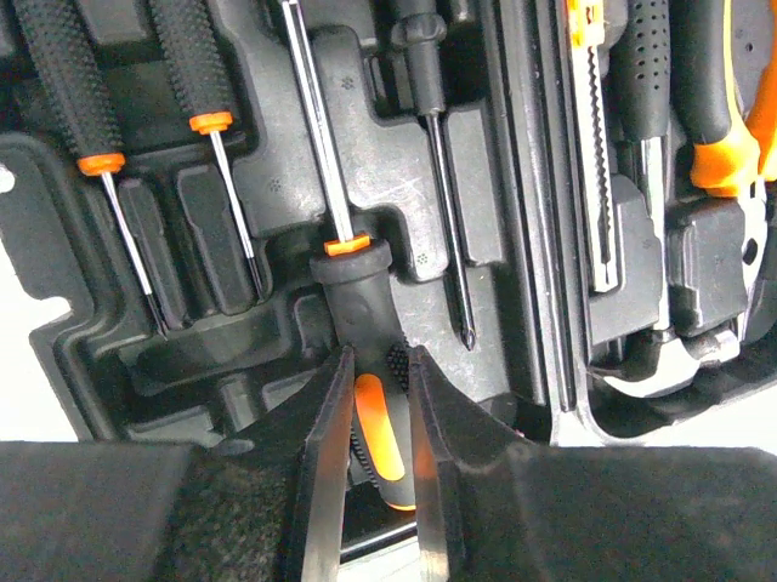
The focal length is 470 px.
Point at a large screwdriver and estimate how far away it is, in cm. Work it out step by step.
Location: (352, 273)
Edge pixels: (313, 259), (389, 248)
Span in pixels = √((389 − 313)² + (259 − 248)²) = 77 px
Actual span ≈ 2.1 cm
Depth = focal length × actual span ÷ span in pixels = 470 × 2.1 ÷ 77 = 12.8 cm
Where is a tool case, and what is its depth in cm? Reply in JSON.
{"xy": [236, 354], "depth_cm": 14.0}
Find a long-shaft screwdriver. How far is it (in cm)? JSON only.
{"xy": [198, 72], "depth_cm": 11.4}
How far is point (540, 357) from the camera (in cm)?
16.3
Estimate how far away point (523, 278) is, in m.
0.153
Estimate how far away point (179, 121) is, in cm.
12.2
